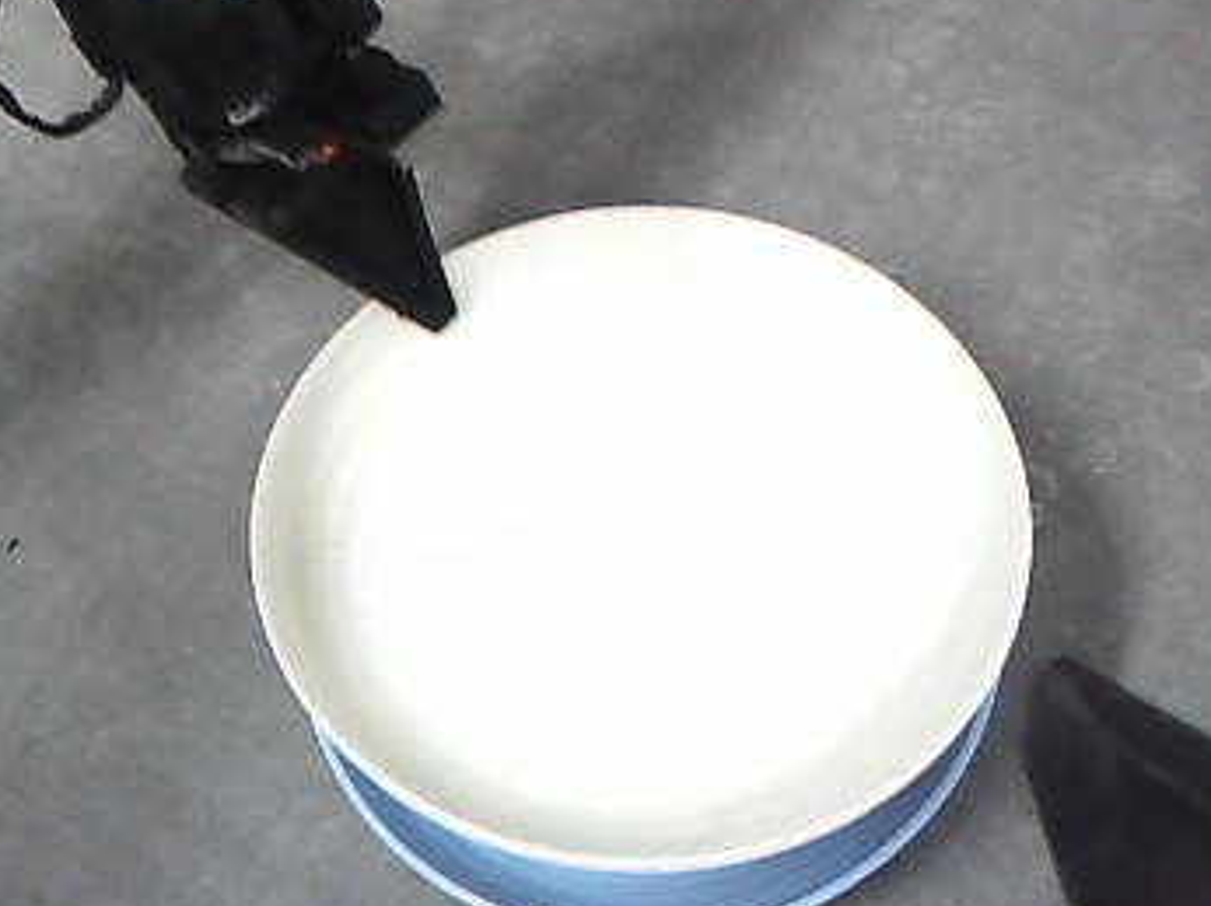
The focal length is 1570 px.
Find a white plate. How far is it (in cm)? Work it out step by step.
Position in the image: (645, 529)
Edges: (315, 740), (997, 399)
Size in the image = sqrt((997 - 315)**2 + (740 - 399)**2) = 762 px
Actual size ~ 19.3 cm
Depth = focal length * actual size / size in the image = 1570 * 19.3 / 762 = 39.8 cm
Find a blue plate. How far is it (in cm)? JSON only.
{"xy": [698, 904], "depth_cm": 39.4}
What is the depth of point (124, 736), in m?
0.482
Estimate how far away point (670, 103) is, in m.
0.597
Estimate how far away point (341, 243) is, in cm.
43.7
